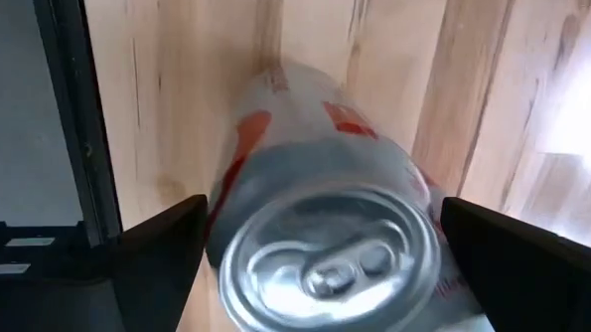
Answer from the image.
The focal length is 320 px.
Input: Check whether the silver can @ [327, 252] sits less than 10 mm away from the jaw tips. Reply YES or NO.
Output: NO.
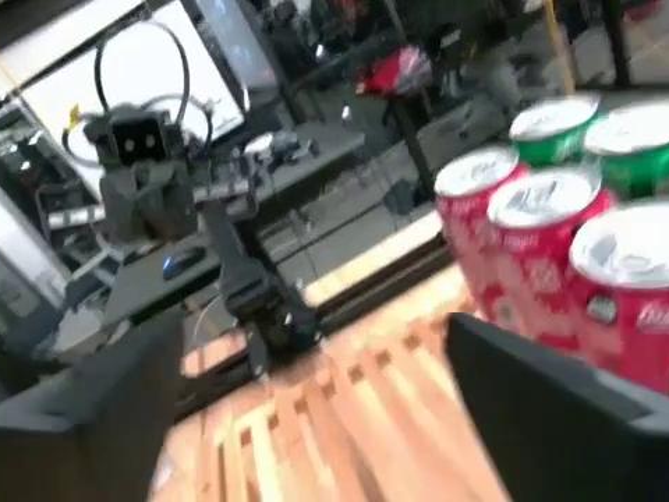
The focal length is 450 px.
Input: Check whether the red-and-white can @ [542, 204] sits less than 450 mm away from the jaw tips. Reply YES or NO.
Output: YES.
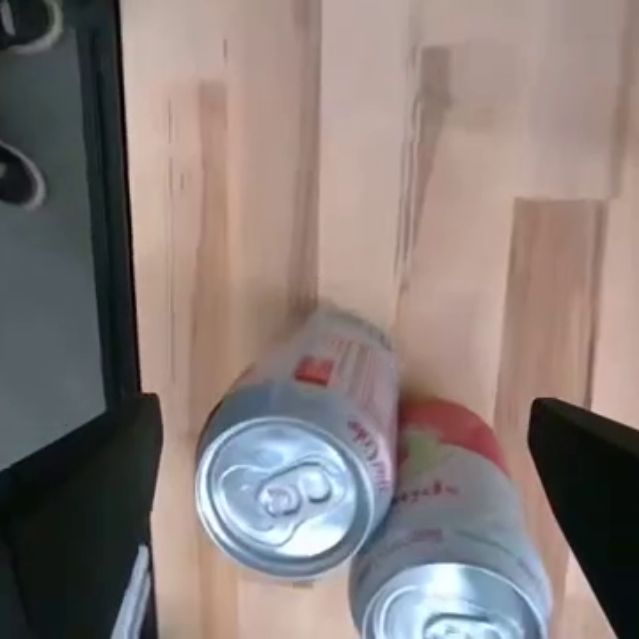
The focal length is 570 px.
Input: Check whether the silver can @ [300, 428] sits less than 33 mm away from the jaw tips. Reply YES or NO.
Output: NO.
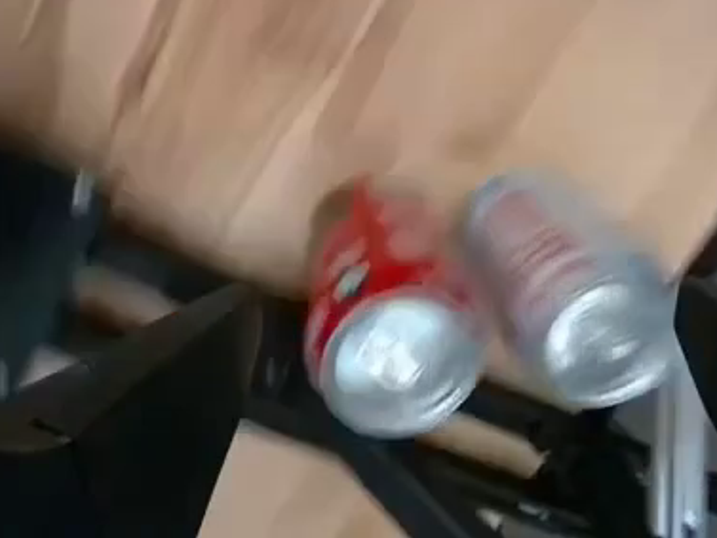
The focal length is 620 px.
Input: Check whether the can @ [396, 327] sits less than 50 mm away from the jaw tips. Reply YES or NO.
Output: NO.
